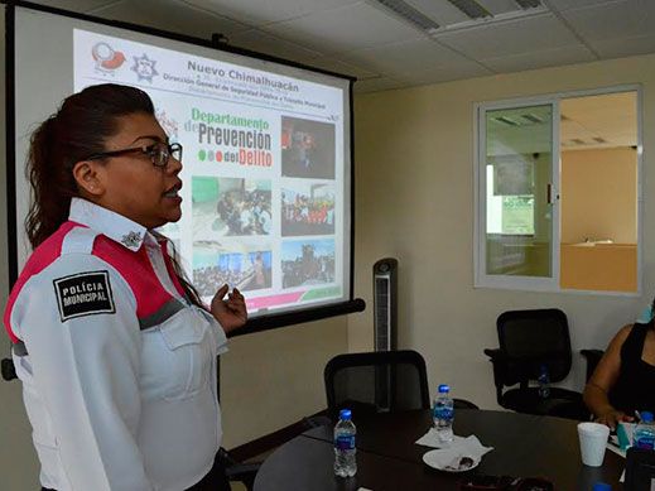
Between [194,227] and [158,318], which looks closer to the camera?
[158,318]

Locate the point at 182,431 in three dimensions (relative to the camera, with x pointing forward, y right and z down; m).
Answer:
(1.07, -0.28, 0.36)

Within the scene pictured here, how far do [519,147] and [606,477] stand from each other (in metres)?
2.87

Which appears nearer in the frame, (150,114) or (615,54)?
(150,114)

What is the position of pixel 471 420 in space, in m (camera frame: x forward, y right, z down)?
(2.06, 0.53, 0.64)

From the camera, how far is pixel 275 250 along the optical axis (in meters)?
3.07

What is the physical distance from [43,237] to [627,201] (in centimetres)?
944

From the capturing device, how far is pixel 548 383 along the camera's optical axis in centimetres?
353

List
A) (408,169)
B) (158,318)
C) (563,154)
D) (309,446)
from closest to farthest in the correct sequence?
(158,318) < (309,446) < (408,169) < (563,154)

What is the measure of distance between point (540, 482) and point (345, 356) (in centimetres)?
98

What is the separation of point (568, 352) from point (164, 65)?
296cm

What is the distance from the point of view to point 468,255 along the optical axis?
13.6 ft

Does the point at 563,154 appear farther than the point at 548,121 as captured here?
Yes

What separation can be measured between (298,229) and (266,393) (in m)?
1.29

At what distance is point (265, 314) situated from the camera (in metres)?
2.95

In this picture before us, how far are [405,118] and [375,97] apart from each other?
326 millimetres

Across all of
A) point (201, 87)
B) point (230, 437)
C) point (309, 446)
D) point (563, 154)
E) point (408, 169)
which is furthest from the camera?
point (563, 154)

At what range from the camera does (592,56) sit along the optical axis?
354 centimetres

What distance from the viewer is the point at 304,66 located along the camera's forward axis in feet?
10.3

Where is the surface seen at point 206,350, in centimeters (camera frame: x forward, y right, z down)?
(110, -24, 21)

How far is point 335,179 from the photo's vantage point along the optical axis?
136 inches

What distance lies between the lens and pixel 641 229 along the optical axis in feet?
11.7

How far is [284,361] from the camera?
398 centimetres
